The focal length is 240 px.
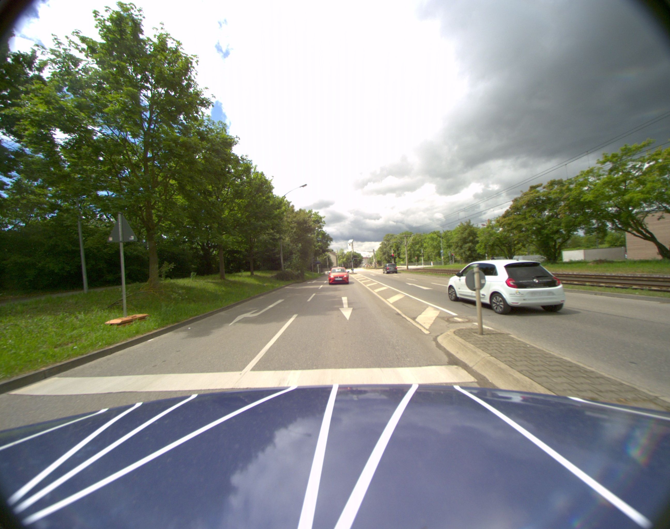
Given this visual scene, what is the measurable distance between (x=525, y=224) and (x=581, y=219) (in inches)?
147

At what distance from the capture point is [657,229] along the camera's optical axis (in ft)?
89.3

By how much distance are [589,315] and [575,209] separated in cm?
2338

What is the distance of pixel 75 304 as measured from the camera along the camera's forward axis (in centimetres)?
784

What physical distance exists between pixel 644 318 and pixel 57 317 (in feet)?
51.7

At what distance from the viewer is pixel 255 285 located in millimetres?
17311

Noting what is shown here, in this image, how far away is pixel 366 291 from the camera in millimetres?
14382

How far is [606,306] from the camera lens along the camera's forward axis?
24.2 feet

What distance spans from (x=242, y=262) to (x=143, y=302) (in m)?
30.6

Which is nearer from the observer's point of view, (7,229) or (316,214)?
(7,229)

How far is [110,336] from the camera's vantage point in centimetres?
553

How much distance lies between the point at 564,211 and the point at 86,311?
30.1 m

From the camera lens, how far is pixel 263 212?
15475 mm

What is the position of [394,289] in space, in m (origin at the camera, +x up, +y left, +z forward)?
(-1.41, -3.58, 14.49)

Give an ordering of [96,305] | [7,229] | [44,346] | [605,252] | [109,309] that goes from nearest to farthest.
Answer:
[44,346] → [109,309] → [96,305] → [7,229] → [605,252]

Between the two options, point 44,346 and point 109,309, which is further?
point 109,309

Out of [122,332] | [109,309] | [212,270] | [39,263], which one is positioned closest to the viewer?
[122,332]

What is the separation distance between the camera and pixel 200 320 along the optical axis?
766cm

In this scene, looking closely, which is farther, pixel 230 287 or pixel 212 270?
pixel 212 270

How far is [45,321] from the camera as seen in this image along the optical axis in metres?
6.33

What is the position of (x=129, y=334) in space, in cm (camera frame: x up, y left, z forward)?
(-163, 501, 570)

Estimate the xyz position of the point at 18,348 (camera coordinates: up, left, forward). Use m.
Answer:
(-1.61, 6.29, 4.66)

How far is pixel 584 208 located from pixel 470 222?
32.0 m
